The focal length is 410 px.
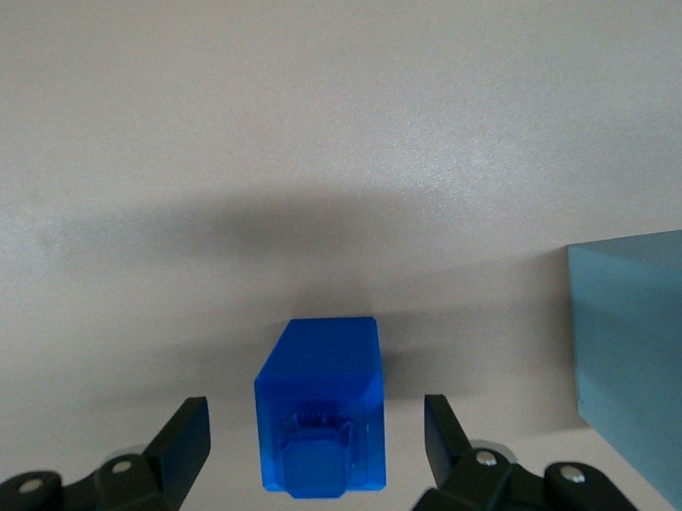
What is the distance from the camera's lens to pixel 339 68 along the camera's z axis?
0.198 m

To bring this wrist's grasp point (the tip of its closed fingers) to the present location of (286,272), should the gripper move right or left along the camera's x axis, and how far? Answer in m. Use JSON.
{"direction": "left", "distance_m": 0.021}

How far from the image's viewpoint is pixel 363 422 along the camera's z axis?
0.143 metres

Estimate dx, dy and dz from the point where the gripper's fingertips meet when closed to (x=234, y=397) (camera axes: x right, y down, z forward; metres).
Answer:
(-0.050, 0.023, 0.066)

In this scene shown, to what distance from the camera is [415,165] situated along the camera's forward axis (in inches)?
7.97

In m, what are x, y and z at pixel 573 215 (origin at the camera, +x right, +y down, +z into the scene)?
(0.113, -0.020, 0.203)

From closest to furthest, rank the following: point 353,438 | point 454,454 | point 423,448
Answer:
point 454,454, point 353,438, point 423,448

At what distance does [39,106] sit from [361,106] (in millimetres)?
162

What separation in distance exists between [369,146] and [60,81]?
15.8 cm

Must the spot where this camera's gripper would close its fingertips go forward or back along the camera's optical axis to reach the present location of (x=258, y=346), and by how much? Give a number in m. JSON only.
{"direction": "forward", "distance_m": 0.062}

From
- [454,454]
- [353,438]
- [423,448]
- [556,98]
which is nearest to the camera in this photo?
[454,454]

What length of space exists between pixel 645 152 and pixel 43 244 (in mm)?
308

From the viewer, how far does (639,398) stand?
0.514ft

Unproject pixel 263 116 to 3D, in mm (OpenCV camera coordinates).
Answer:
(-40, -69, 202)

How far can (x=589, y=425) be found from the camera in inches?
8.47

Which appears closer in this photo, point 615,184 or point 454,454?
point 454,454

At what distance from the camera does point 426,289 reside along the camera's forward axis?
21.0 cm

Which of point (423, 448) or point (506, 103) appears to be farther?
point (423, 448)

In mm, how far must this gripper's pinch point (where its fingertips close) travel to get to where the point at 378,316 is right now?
67

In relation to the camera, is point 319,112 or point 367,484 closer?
point 367,484

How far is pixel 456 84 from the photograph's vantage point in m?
0.197

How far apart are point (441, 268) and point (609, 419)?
0.326 ft

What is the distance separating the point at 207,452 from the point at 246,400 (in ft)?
0.268

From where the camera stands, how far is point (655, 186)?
20.0 centimetres

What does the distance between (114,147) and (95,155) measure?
1.1 cm

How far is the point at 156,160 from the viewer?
0.206 meters

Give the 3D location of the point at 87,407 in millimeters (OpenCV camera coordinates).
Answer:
(-142, 84, 224)
